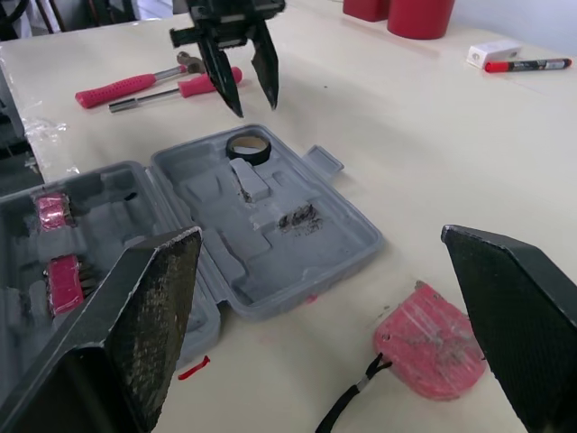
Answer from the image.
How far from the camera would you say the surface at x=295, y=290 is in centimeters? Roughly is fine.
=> I'd estimate 23 cm.
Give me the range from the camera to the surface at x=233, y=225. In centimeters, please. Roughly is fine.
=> The surface at x=233, y=225 sits about 28 cm away.
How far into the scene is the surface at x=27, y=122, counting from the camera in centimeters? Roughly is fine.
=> Depth: 42 cm.
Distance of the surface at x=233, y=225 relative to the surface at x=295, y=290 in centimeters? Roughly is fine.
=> Roughly 8 cm in a straight line.
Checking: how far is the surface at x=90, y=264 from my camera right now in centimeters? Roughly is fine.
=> Approximately 25 cm.
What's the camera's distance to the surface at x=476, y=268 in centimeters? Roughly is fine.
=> The depth is 9 cm.
